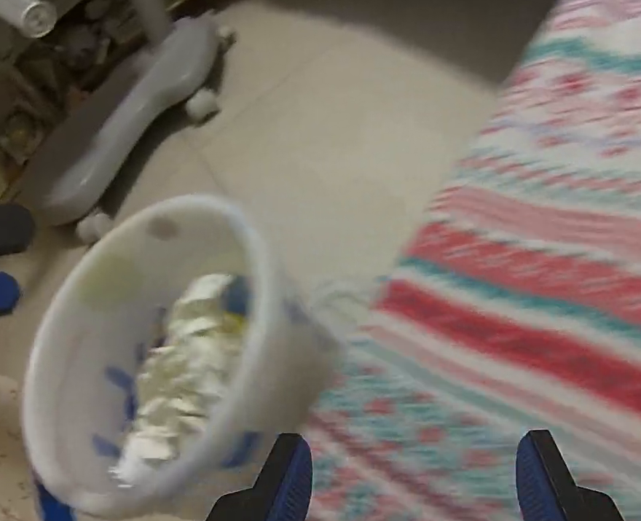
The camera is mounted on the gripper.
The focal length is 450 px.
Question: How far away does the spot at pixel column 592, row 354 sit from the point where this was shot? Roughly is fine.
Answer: 5 inches

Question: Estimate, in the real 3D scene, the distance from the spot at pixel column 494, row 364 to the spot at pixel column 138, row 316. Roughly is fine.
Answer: 12 inches

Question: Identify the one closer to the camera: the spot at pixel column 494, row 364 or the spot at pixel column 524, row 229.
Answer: The spot at pixel column 494, row 364

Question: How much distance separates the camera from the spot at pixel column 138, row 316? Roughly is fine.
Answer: 14 inches

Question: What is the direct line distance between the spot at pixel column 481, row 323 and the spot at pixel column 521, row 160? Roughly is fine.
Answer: 3 inches

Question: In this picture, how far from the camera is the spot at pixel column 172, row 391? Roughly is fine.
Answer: 10 inches

